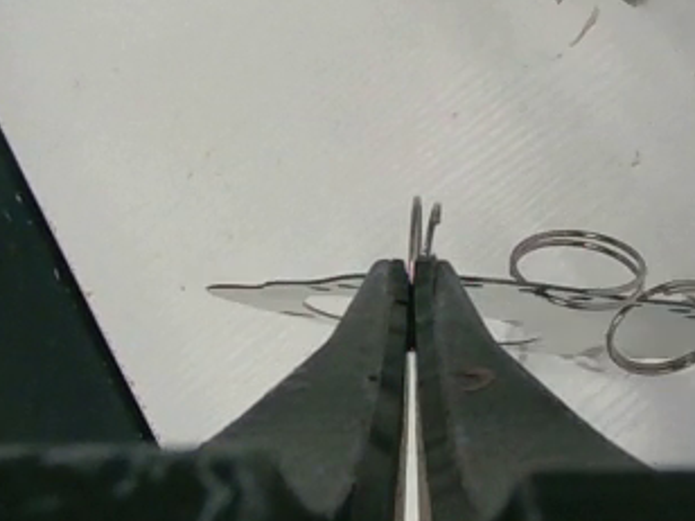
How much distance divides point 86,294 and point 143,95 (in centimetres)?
9.1

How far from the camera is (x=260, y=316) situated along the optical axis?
1.294 ft

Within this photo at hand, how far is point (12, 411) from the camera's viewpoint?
0.436 m

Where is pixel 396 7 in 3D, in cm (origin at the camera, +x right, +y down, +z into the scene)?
(2.0, -10.4, 39.3)

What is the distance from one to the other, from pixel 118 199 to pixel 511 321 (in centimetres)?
18.5

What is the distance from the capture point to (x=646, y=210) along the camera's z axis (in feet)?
1.107

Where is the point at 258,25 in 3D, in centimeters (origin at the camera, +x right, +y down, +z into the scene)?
(-3.8, -10.2, 42.0)

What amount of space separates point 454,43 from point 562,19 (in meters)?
0.044

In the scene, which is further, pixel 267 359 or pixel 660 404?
pixel 267 359

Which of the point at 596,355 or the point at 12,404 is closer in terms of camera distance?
the point at 596,355

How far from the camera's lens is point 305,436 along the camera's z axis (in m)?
0.084

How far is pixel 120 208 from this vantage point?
433 mm

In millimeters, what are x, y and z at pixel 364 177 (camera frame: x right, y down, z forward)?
(7, -33, 386)

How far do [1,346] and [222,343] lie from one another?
0.112 m

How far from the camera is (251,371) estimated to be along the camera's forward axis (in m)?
0.392

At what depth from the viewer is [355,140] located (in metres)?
0.390

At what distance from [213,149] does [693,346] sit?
0.212 m

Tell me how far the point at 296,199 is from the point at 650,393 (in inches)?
6.19

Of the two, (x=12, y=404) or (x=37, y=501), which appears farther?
(x=12, y=404)

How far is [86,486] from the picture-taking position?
0.035 m

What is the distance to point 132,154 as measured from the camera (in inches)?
17.13

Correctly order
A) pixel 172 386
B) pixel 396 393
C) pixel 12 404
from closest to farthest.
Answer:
pixel 396 393 → pixel 172 386 → pixel 12 404

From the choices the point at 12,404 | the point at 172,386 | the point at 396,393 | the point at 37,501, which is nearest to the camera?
the point at 37,501
